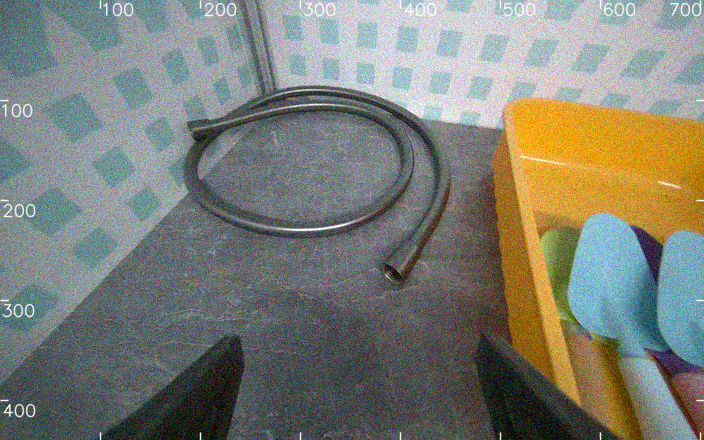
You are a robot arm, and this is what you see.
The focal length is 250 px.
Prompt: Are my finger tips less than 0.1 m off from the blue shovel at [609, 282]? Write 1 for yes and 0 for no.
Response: 0

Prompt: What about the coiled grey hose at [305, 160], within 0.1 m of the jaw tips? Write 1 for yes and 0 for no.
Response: 0

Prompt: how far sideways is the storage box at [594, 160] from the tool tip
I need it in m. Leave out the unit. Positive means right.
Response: 0.283

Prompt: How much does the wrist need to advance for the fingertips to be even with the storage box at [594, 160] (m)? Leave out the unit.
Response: 0.223

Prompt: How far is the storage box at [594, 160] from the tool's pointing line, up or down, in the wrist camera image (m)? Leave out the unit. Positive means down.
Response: -0.009

